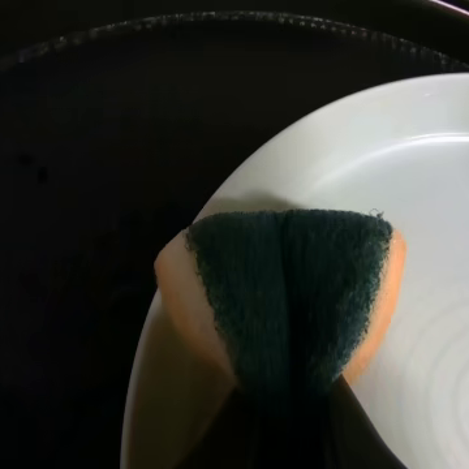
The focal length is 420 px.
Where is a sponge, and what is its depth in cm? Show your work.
Pixel: (279, 280)
Opposite edges: (280, 213), (280, 413)
Apparent span = 413 - 213 = 200 px
Physical span ~ 3.8 cm
Depth = focal length * physical span / apparent span = 420 * 3.8 / 200 = 8.0 cm
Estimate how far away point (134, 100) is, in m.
0.15
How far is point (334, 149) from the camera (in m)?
0.13
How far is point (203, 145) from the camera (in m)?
0.15
